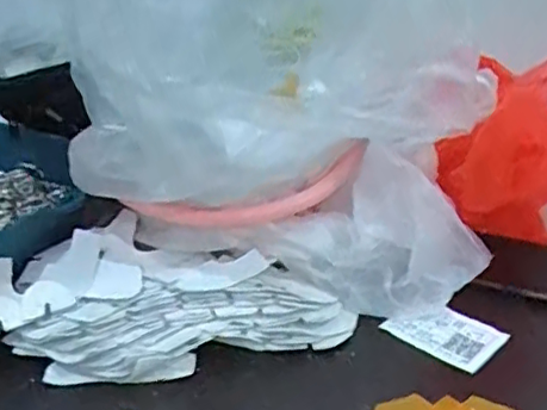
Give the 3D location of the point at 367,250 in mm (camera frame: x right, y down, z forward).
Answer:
(74, 36, 544)

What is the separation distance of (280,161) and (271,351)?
5.47 inches

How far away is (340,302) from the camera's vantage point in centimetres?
55.1

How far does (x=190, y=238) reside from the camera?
1.789 ft

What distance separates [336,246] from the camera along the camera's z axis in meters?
0.54

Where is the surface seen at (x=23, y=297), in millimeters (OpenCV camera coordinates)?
(-182, 67, 507)

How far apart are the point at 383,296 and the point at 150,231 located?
0.622 feet

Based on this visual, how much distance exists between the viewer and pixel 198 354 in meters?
0.49

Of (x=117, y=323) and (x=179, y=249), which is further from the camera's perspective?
(x=179, y=249)

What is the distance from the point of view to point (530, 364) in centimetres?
50.3

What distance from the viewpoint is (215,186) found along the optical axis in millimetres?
485

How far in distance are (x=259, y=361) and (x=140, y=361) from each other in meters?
0.09

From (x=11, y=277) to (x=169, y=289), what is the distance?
0.12 m

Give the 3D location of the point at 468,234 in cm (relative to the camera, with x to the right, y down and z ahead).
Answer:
(15.7, 2.3, 55.5)

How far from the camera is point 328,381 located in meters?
0.48

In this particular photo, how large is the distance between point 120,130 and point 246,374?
0.19 metres

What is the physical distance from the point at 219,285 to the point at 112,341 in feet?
0.29

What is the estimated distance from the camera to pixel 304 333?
20.24 inches

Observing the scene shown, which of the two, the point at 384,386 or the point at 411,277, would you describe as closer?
the point at 384,386

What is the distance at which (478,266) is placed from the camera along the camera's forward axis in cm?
56.1
